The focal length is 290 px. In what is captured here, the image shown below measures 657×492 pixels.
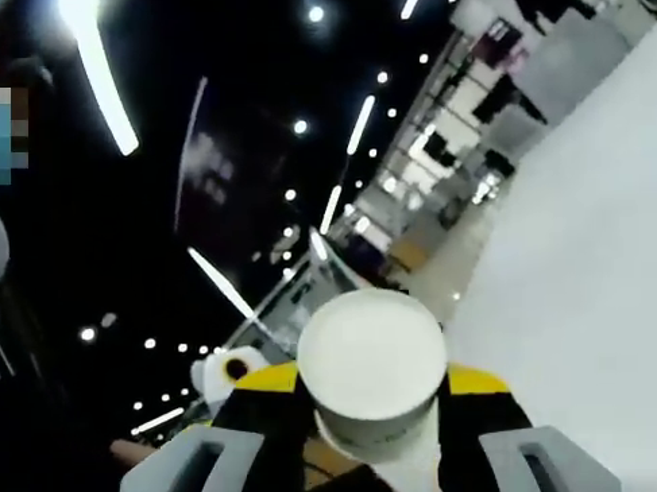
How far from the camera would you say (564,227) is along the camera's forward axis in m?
0.405

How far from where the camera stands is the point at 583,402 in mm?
162

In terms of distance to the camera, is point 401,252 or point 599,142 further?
point 401,252

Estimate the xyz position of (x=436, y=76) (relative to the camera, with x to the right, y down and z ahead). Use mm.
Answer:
(1989, -3323, 4574)

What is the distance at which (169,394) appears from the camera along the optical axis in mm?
4910

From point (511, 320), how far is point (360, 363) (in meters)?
0.435

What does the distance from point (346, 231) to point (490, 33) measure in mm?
4581

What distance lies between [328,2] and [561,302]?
11.314 ft

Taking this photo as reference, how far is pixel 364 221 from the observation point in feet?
18.954

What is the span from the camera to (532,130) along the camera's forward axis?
4.841 ft

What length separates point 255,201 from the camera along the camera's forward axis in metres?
0.719

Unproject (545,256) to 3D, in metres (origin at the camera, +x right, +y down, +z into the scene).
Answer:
(0.394, 0.022, 0.416)

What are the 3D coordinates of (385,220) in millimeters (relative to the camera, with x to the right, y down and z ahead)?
(1121, -510, 5610)

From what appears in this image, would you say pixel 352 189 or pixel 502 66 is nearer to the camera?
pixel 502 66

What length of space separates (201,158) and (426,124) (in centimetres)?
541.3

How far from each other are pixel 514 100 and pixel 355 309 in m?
5.149

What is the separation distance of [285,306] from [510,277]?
18.548 ft

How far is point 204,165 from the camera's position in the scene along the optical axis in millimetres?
737

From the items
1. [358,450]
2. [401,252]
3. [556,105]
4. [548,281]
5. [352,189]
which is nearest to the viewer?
[358,450]

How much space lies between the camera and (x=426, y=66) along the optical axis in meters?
4.586

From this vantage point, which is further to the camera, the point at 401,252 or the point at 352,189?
the point at 352,189

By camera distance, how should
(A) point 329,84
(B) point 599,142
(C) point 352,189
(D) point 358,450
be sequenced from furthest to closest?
1. (C) point 352,189
2. (A) point 329,84
3. (B) point 599,142
4. (D) point 358,450

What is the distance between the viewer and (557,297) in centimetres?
31.6
